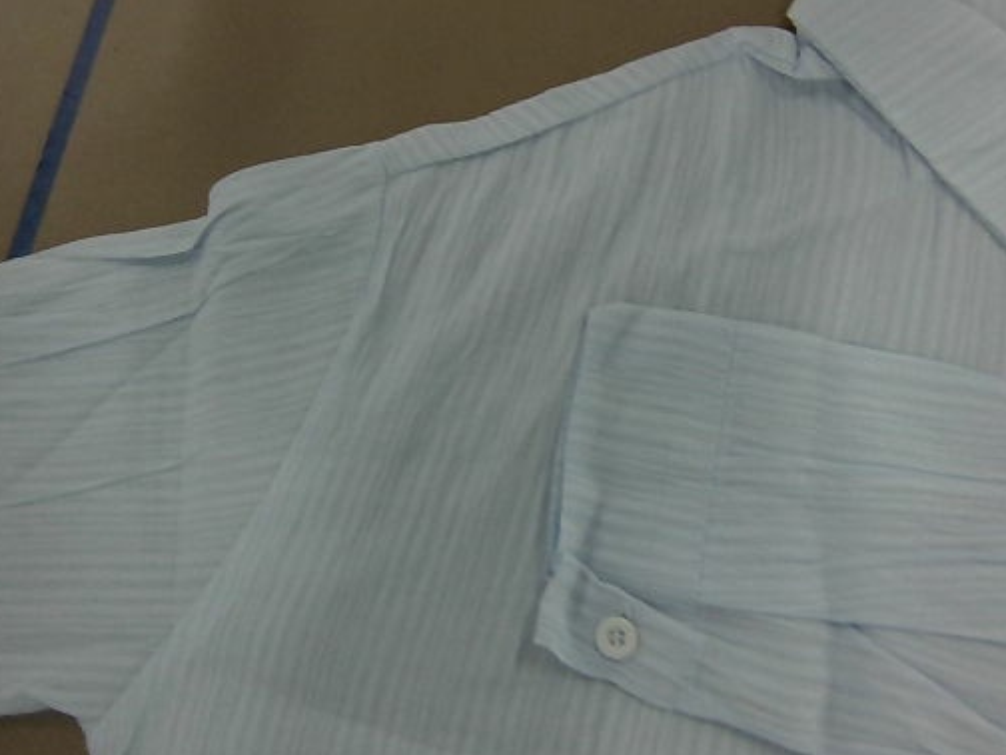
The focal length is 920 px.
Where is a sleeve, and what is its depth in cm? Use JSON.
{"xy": [62, 424], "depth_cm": 33.8}
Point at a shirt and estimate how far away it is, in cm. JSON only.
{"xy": [631, 424], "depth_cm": 29.8}
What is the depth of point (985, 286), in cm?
29.1
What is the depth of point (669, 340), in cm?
30.3
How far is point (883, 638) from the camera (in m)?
0.265
